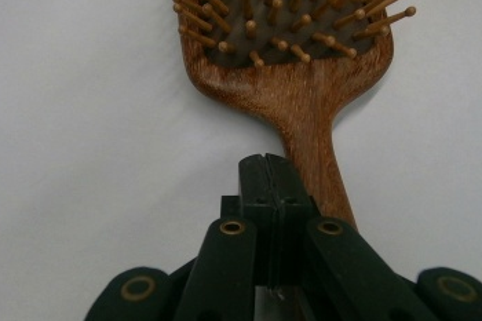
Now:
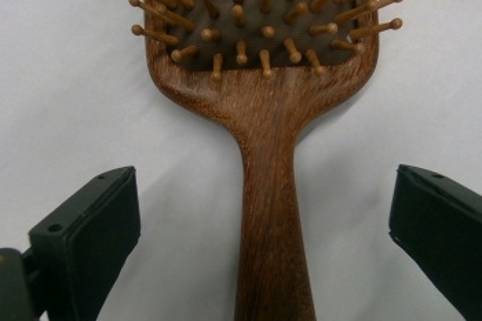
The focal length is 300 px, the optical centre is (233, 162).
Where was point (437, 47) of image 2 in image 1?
[439, 41]
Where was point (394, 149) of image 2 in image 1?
[421, 130]
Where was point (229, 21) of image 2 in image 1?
[261, 22]
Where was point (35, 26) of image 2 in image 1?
[72, 51]
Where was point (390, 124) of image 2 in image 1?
[412, 109]
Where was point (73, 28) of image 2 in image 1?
[108, 49]
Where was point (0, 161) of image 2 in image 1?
[38, 174]
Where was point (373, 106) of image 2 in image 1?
[394, 95]
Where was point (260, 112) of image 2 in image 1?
[296, 100]
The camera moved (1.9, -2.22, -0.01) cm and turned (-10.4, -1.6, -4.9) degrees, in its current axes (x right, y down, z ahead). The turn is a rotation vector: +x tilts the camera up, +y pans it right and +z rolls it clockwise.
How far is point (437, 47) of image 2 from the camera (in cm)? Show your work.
Match in image 1: (439, 41)
Lens distortion: small
Without the rotation = (439, 41) rotated by (10.4, 1.6, 4.9) degrees = (485, -10)
Disparity in y = -10 − 47 = -57 px
Pixels from centre = -10 − 162 = -172 px
Depth = (focal length × move down − pixels from centre × move ahead) / disparity = (300 × (-2.22) − (-172) × (-0.01)) / (-57) = (-666 − 1.72) / (-57) = -667.72 / (-57) = 11.7 cm
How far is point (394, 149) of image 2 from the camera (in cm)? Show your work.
Match in image 1: (421, 130)
Lens distortion: small
Without the rotation = (421, 130) rotated by (10.4, 1.6, 4.9) degrees = (444, 90)
Disparity in y = 90 − 149 = -59 px
Pixels from centre = 90 − 162 = -72 px
Depth = (focal length × move down − pixels from centre × move ahead) / disparity = (300 × (-2.22) − (-72) × (-0.01)) / (-59) = (-666 − 0.72) / (-59) = -666.72 / (-59) = 11.3 cm
